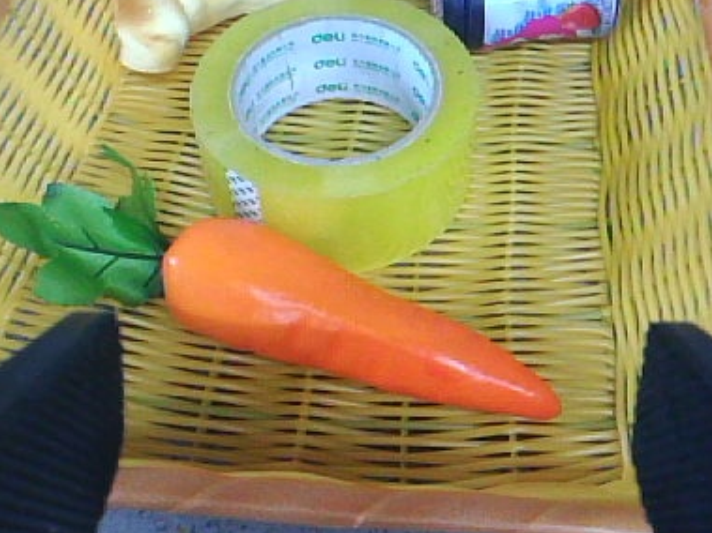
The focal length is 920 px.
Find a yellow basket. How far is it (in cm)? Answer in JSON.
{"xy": [617, 213], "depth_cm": 35.6}
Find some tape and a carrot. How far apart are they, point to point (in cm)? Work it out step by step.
Tape: pixel (365, 209), depth: about 32.3 cm
Carrot: pixel (245, 284), depth: about 30.8 cm
Offset across the image: about 4.7 cm
Depth offset = 32.3 - 30.8 = 1.5 cm
Total distance = sqrt(offset across the image^2 + depth offset^2) = sqrt(4.7^2 + 1.5^2) = 4.9 cm
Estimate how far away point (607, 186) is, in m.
0.370
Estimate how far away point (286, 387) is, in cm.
32.0
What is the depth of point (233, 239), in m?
0.318
